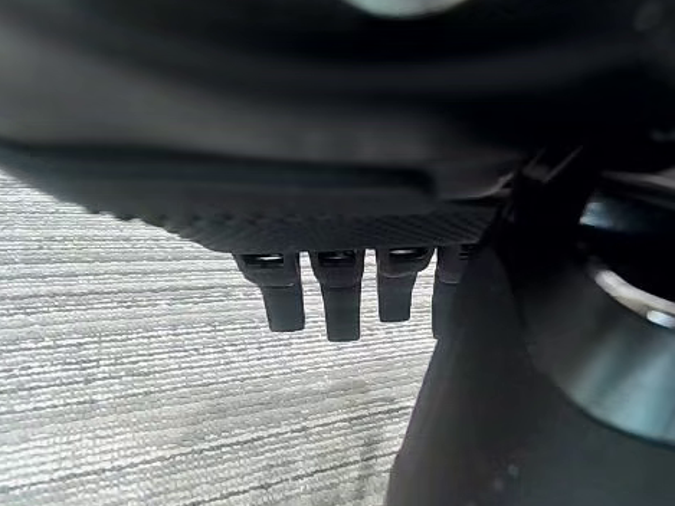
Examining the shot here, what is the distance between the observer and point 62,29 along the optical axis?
43 millimetres

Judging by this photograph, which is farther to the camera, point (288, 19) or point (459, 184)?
point (459, 184)

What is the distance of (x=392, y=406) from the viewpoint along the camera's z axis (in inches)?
10.58

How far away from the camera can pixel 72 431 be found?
0.229 m

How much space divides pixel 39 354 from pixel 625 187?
11.71 inches

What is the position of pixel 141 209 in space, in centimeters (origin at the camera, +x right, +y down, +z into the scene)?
(-2.9, -0.6, 7.0)

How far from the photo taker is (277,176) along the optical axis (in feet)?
0.196

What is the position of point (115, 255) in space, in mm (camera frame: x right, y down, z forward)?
(-156, 3, 325)

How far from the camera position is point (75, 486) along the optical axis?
0.690ft

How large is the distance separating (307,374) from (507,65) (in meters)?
0.254

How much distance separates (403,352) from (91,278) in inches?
8.53

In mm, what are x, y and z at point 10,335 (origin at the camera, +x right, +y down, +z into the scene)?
(-187, 49, 265)

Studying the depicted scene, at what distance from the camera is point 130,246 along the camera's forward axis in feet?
1.093

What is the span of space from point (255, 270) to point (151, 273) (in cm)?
21.6

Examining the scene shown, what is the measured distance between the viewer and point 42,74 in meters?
0.047

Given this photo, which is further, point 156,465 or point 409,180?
point 156,465

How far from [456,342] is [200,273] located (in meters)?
0.281

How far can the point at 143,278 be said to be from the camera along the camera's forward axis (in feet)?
1.032

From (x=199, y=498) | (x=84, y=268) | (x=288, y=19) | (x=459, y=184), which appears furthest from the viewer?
(x=84, y=268)

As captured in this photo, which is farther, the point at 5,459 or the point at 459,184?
the point at 5,459

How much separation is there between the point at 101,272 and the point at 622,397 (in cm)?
32.8

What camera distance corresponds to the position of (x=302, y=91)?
0.160 ft

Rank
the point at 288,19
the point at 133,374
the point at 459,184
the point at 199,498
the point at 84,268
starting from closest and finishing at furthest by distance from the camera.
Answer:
the point at 288,19 < the point at 459,184 < the point at 199,498 < the point at 133,374 < the point at 84,268
